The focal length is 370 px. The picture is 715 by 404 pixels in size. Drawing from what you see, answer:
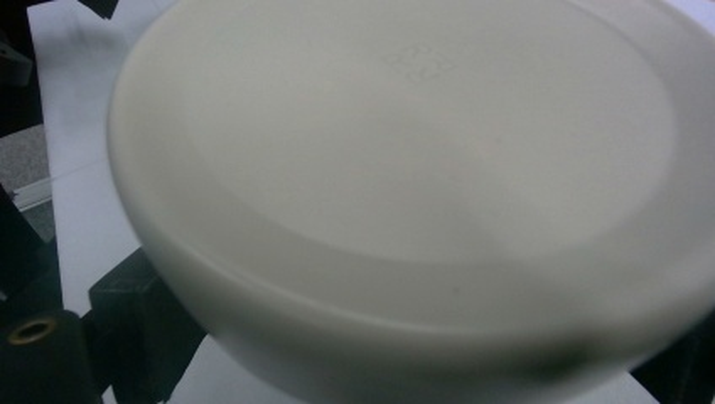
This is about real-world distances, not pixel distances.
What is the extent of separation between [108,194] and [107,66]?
14.0 cm

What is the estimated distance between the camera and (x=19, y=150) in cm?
120.1

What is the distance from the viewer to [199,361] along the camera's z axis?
0.155 meters

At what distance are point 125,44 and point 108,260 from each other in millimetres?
214

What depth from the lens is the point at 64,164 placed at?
228 millimetres

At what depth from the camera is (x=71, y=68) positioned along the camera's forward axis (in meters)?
0.290

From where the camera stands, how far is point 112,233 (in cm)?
19.6

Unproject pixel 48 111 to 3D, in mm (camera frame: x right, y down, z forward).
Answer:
(-220, -64, 259)

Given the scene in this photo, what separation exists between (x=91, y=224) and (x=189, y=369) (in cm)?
10.6

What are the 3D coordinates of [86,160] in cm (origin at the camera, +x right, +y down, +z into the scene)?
(-17.0, -2.6, 22.9)

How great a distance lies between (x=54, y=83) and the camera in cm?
27.9

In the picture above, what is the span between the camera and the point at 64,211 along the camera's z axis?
0.676ft

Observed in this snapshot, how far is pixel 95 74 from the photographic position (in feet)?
0.928

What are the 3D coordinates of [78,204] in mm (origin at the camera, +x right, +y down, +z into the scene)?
(-160, 2, 209)

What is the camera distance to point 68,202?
20.9 cm
